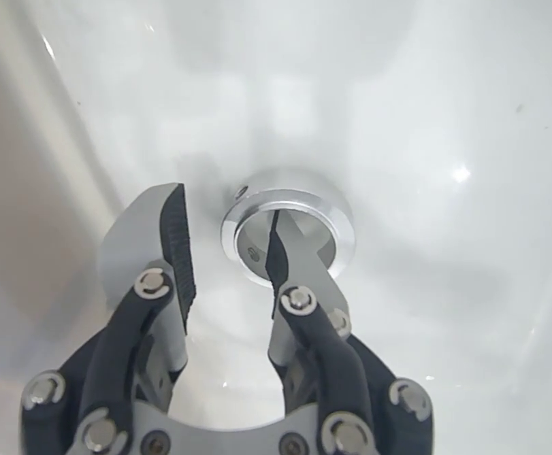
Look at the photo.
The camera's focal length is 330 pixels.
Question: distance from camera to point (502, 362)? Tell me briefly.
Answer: About 17.2 cm from the camera.

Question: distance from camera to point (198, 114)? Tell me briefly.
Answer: About 11.0 cm from the camera.

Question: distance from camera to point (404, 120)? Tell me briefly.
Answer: About 10.8 cm from the camera.

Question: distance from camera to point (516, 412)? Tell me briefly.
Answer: About 19.5 cm from the camera.

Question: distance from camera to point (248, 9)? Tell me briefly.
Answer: About 9.1 cm from the camera.

